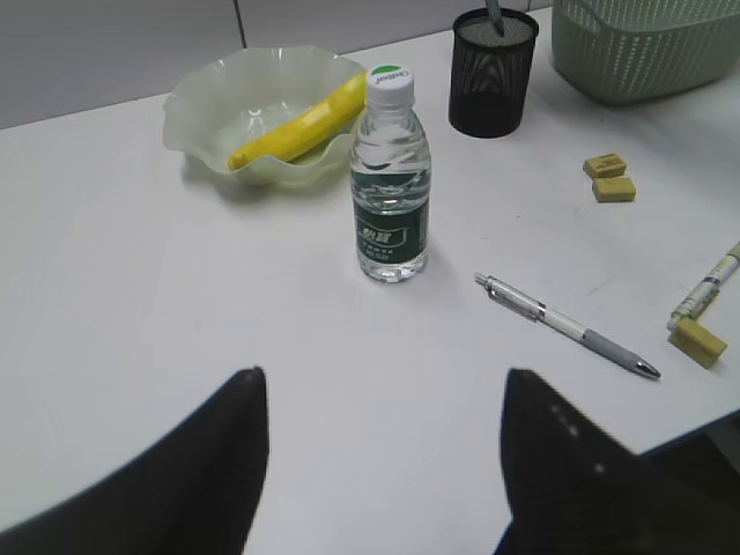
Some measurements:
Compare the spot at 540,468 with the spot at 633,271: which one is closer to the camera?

spot at 540,468

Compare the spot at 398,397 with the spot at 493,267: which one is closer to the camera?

spot at 398,397

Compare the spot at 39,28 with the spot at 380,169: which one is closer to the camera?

spot at 380,169

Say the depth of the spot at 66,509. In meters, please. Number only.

0.070

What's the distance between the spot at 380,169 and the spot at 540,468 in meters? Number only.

0.297

